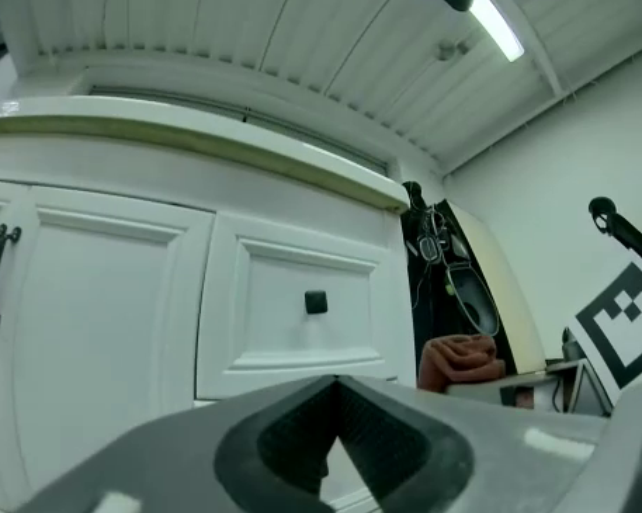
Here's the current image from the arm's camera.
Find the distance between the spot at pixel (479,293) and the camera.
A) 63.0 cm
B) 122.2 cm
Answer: B
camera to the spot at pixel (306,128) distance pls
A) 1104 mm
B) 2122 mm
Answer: B
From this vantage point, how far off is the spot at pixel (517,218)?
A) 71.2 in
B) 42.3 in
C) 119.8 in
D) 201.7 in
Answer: A
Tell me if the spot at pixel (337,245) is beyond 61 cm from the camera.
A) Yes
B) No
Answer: B
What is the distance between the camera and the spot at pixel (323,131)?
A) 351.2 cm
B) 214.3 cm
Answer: B
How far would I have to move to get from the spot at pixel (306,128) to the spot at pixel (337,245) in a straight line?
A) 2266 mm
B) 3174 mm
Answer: A
